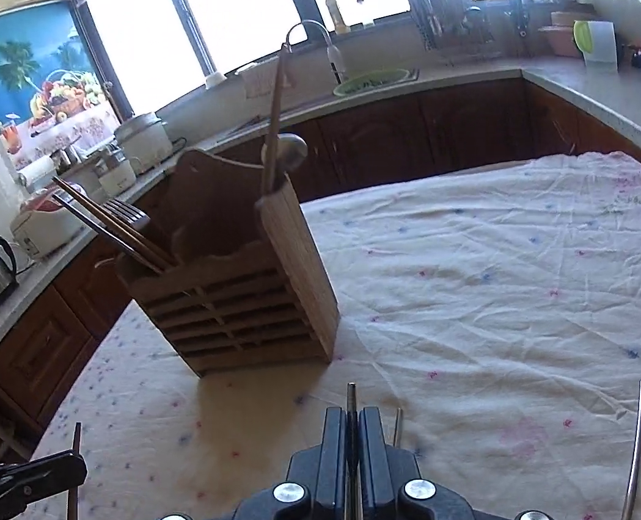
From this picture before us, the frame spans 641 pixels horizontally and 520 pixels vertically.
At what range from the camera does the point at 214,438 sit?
26.4 centimetres

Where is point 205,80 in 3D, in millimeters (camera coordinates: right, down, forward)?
(-651, -1026, 1881)

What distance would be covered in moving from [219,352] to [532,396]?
0.250 m

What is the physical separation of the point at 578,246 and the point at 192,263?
33.4 centimetres

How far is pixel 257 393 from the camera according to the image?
0.290 meters

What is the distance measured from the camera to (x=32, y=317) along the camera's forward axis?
868 mm

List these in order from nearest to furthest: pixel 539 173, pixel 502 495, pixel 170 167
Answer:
pixel 502 495
pixel 539 173
pixel 170 167

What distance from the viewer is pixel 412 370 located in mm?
253

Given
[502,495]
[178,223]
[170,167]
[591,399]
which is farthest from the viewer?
[170,167]

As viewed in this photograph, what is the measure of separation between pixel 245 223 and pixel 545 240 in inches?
10.86

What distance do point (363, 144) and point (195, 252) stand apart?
1.107 meters

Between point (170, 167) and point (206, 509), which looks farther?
point (170, 167)

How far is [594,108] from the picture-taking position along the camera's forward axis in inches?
19.97

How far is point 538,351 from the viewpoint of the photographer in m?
0.224

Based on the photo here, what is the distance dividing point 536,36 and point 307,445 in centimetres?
166.3

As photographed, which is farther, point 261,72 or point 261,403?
point 261,72

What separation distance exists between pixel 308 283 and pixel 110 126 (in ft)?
7.827

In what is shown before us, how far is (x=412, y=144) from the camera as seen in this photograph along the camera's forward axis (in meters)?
1.227

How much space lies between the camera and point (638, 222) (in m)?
0.287

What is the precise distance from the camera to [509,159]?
3.766ft

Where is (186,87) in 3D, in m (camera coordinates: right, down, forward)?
(-0.818, -1.074, 2.024)

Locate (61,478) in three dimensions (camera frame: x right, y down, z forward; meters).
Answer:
(-0.144, 0.108, 0.141)

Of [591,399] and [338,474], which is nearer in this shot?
[338,474]
